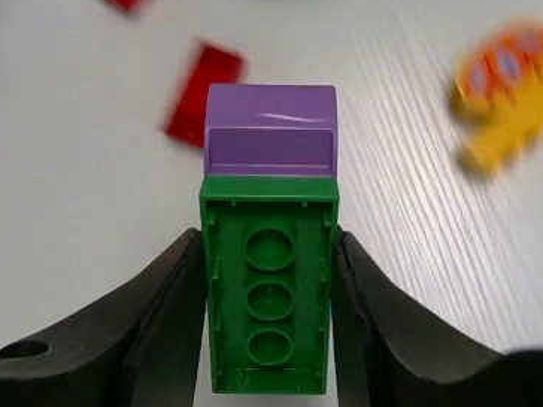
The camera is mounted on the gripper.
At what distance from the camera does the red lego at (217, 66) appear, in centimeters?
36.3 centimeters
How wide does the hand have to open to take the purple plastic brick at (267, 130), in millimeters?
31 millimeters
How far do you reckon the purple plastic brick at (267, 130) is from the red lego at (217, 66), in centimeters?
23.6 centimeters
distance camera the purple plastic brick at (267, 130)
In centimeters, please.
13.9 centimeters
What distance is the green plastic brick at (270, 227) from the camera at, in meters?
0.136 meters
